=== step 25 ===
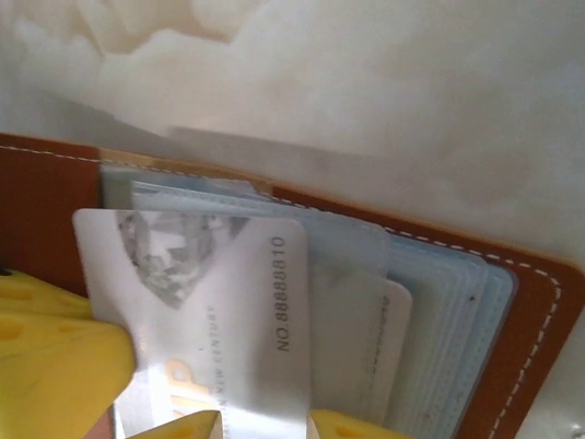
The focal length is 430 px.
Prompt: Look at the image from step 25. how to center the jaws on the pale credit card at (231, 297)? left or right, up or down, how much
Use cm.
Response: Left 0.7 cm; up 2.8 cm

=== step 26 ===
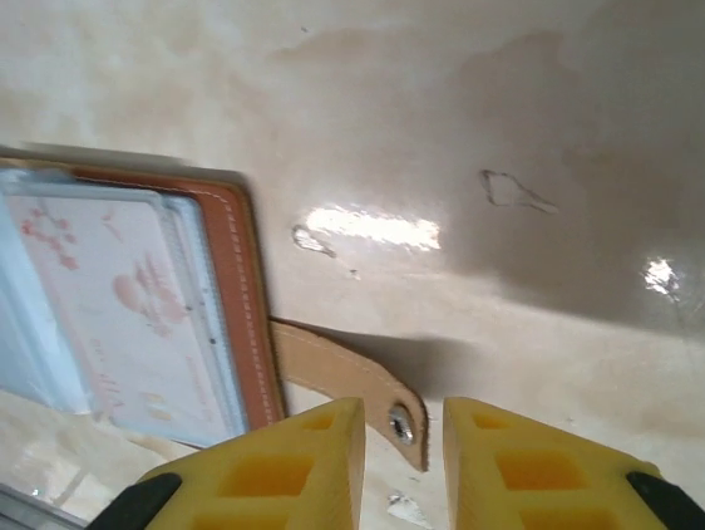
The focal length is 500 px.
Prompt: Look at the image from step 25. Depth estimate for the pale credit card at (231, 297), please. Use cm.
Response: 8.9 cm

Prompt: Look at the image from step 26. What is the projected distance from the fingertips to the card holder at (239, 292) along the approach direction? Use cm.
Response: 4.6 cm

